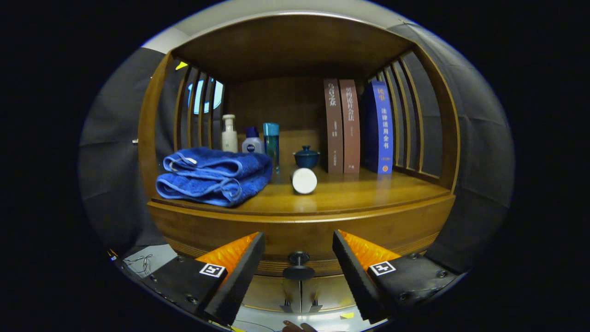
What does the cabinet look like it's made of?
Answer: Brown wood
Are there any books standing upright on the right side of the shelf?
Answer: Yes, several books stand upright there.
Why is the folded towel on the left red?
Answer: The folded towel on the left is actually blue, not red.
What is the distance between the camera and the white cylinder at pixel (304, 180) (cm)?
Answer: 21.4 cm
